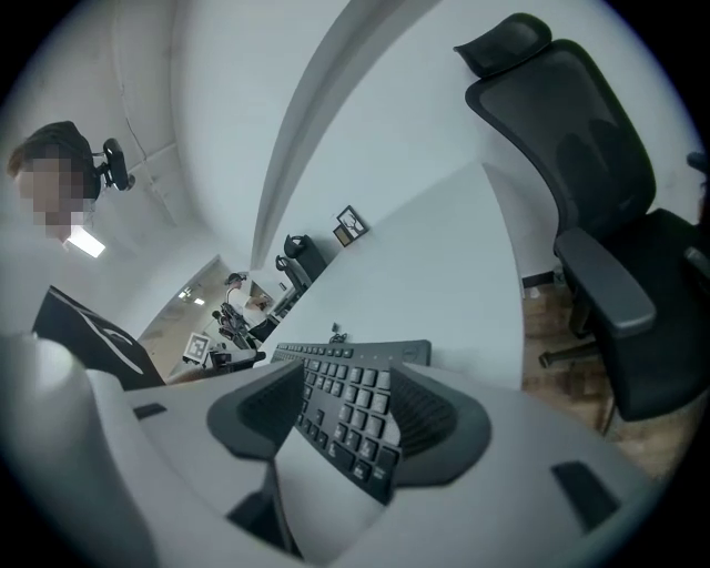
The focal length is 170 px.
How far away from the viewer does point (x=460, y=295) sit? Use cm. The depth is 17.0 cm.
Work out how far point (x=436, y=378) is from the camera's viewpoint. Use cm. 7.5 cm, roughly.
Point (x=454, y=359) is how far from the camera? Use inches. Point (x=454, y=359) sits about 5.0 in away.
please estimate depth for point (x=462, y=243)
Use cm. It's roughly 23.1 cm from the lens.
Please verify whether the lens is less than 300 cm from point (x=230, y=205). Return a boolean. True
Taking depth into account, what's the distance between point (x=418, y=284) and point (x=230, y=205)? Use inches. Somewhere around 73.6 in.
